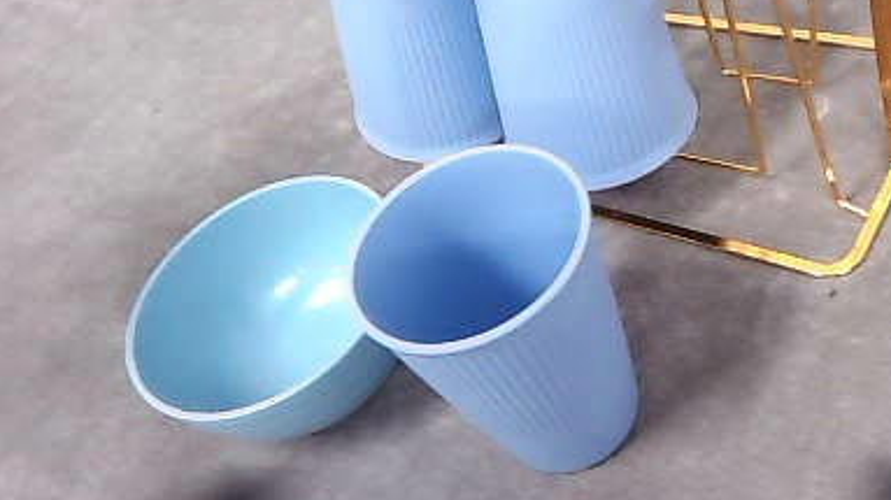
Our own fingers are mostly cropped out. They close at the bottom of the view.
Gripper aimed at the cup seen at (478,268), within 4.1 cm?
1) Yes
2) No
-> 2)
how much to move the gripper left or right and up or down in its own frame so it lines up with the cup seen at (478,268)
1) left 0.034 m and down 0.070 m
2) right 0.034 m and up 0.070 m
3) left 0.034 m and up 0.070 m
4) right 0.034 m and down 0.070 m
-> 1)
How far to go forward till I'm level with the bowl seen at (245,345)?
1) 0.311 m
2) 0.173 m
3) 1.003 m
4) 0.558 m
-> 1)
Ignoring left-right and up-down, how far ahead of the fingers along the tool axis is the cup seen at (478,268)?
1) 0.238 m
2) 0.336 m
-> 1)
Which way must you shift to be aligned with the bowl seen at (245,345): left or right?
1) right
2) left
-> 2)
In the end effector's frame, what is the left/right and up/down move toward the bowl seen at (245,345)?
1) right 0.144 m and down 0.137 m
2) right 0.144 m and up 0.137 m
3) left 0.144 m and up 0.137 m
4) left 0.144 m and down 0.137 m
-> 4)
